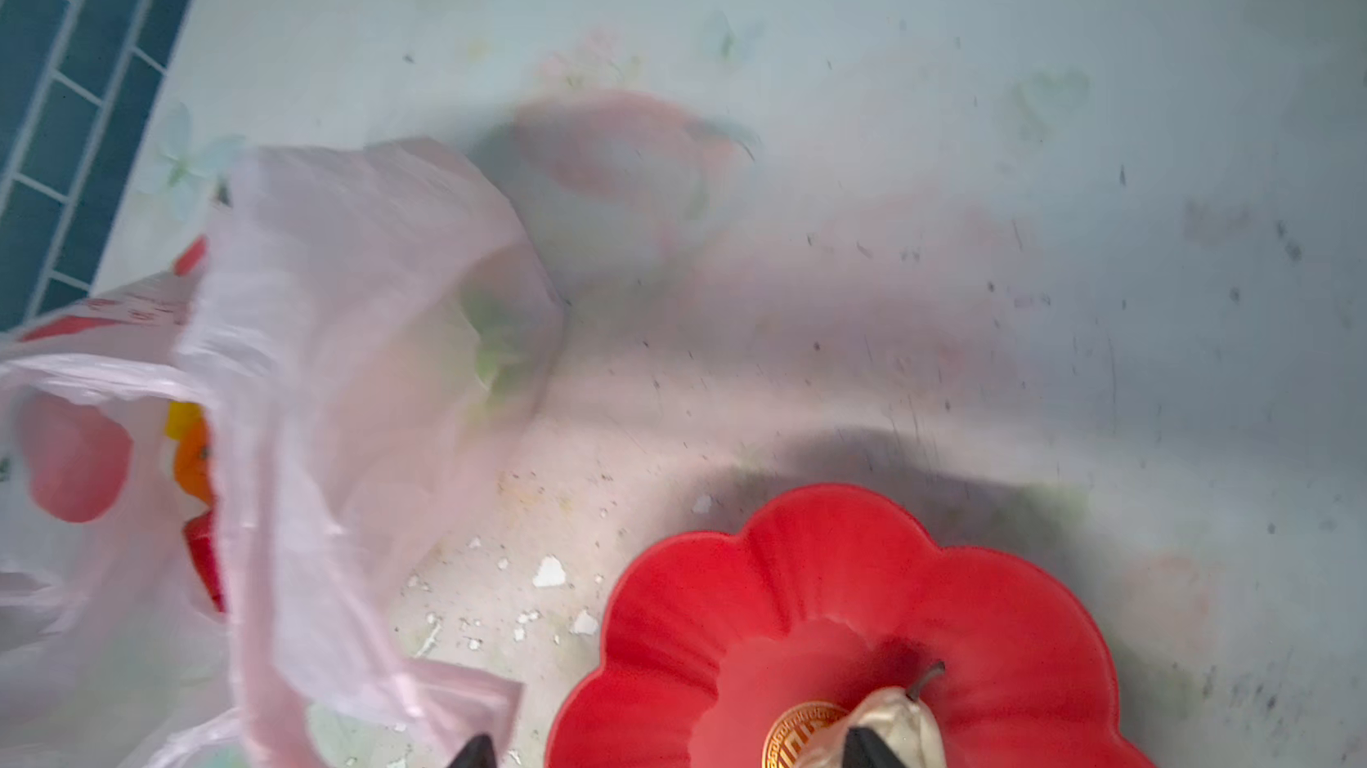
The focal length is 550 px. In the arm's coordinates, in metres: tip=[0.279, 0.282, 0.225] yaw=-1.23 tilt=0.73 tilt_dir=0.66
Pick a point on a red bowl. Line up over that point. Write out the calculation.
Red bowl: pixel (811, 608)
Going straight down, the gripper lands at: (766, 636)
Gap right in the image ≈ 0.023 m
Gap up in the image ≈ 0.014 m
Image right, in the arm's axes = (cos(yaw), sin(yaw)) = (cos(-1.23), sin(-1.23)) = (0.334, -0.942)
Image up, in the arm's axes = (-sin(yaw), cos(yaw)) = (0.942, 0.334)
Move = gap right · image right + gap up · image up = 0.023 · (0.334, -0.942) + 0.014 · (0.942, 0.334) = (0.021, -0.017) m
Goal = tip + move = (0.279, 0.282) + (0.021, -0.017) = (0.300, 0.265) m
Length of the move = √(0.021² + (-0.017)²) = 0.027 m
Lined up before moving (within 0.02 m)? 0.027 ≥ 0.02, so no
